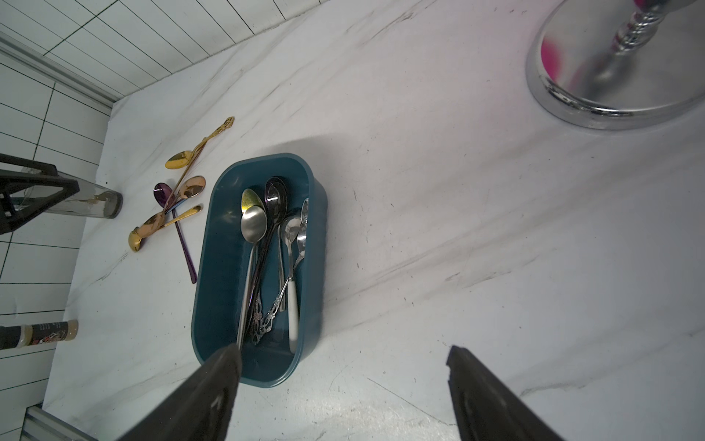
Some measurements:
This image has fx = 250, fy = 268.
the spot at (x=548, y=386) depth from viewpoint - 8 inches
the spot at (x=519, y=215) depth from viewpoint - 10 inches
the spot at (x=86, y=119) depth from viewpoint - 26 inches
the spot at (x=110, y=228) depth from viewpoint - 22 inches
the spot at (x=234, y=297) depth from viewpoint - 14 inches
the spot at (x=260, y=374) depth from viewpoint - 11 inches
